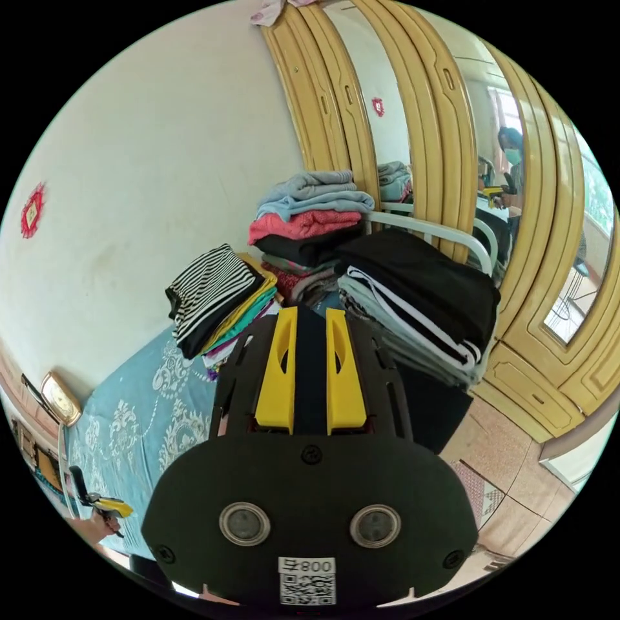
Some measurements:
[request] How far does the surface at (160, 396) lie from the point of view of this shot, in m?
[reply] About 0.509 metres from the camera.
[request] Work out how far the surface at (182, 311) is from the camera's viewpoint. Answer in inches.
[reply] It's about 19.1 inches away.
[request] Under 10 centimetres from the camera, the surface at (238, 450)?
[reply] Yes
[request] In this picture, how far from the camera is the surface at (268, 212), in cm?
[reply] Roughly 56.2 centimetres.
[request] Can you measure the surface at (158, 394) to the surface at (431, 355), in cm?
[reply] Somewhere around 89.0 centimetres.
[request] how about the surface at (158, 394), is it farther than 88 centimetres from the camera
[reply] No
